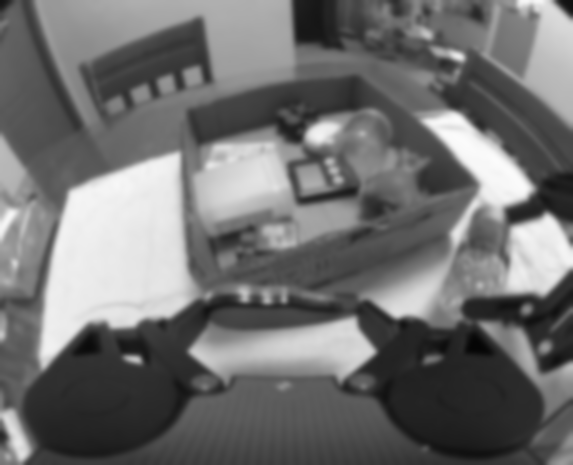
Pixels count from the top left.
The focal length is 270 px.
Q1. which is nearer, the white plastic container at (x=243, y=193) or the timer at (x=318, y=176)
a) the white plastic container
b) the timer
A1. a)

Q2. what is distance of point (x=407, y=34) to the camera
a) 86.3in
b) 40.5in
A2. a)

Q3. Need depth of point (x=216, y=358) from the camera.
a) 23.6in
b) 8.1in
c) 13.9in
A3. b)

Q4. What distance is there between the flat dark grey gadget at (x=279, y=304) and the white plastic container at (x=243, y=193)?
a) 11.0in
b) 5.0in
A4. b)

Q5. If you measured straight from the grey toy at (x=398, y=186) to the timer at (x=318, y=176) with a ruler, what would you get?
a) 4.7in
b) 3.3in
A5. b)

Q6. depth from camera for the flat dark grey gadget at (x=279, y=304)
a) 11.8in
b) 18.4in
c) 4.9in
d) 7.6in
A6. c)

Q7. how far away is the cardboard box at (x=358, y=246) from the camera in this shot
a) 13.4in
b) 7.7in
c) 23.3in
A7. b)

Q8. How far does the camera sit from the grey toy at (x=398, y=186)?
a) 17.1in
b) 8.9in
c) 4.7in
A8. b)

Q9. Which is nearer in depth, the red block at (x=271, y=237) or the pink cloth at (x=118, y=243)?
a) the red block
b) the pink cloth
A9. a)

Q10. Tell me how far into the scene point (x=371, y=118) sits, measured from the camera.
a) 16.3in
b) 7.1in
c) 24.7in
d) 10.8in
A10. d)

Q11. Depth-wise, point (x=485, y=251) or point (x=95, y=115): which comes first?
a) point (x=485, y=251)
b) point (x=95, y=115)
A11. a)

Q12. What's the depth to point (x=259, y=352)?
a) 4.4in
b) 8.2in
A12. b)

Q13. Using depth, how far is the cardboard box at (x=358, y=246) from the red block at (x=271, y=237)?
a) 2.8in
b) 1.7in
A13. a)

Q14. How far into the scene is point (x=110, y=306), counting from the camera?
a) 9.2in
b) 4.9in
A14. a)

